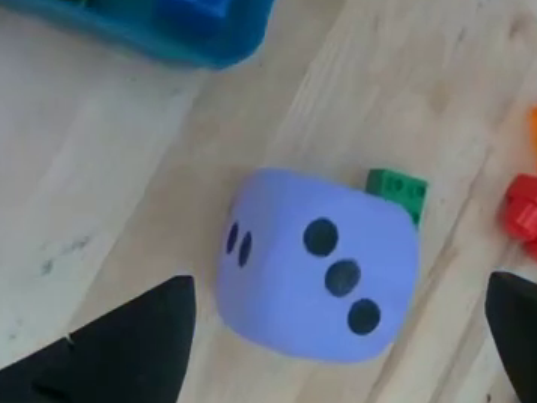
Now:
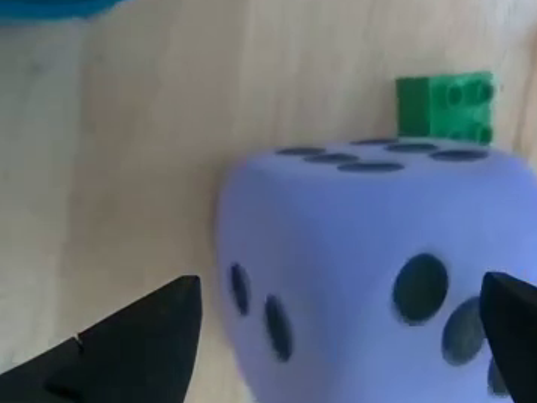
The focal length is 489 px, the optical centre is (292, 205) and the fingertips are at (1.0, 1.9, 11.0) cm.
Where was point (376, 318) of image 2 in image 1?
[293, 242]
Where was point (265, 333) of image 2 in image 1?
[237, 255]
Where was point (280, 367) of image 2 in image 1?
[238, 271]
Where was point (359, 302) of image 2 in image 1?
[286, 231]
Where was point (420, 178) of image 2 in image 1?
[343, 191]
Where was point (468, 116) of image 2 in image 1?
[405, 201]
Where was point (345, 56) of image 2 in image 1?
[340, 142]
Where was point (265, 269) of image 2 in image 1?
[249, 219]
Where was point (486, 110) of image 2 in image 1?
[419, 203]
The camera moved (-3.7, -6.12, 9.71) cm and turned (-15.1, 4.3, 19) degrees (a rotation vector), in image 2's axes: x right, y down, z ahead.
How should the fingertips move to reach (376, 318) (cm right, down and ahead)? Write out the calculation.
In image 1: (293, 242)
Lens distortion: small
Corrected for the turn = (293, 242) rotated by (15.1, -4.3, -19) degrees = (247, 118)
Shift in y = 118 - 318 = -200 px
Pixels from centre = 118 - 205 = -87 px
Depth = (focal length * move down - pixels from centre * move ahead) / shift = (489 * (-6.12) - (-87) * 9.71) / (-200) = (-2992.68 - (-844.77)) / (-200) = -2147.91 / (-200) = 10.7 cm
Right of the camera = (x - centre x) * depth / focal length = (376 - 292) * 10.7 / 489 = 1.8 cm
Down from the camera = (y - centre y) * depth / focal length = (318 - 205) * 10.7 / 489 = 2.5 cm
Offset = (right, down, depth) - fingertips = (1.8, 2.5, 10.7) - (1.0, 1.9, 11.0) = (0.8, 0.6, -0.3) cm
Between the fingers? yes
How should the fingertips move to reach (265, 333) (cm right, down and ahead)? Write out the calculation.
In image 1: (237, 255)
Lens distortion: small
Corrected for the turn = (237, 255) rotated by (15.1, -4.3, -19) degrees = (198, 149)
Shift in y = 149 - 333 = -184 px
Pixels from centre = 149 - 205 = -56 px
Depth = (focal length * move down - pixels from centre * move ahead) / shift = (489 * (-6.12) - (-56) * 9.71) / (-184) = (-2992.68 - (-543.76)) / (-184) = -2448.92 / (-184) = 13.3 cm
Right of the camera = (x - centre x) * depth / focal length = (265 - 292) * 13.3 / 489 = -0.7 cm
Down from the camera = (y - centre y) * depth / focal length = (333 - 205) * 13.3 / 489 = 3.5 cm
Offset = (right, down, depth) - fingertips = (-0.7, 3.5, 13.3) - (1.0, 1.9, 11.0) = (-1.7, 1.6, 2.3) cm
Between the fingers? no
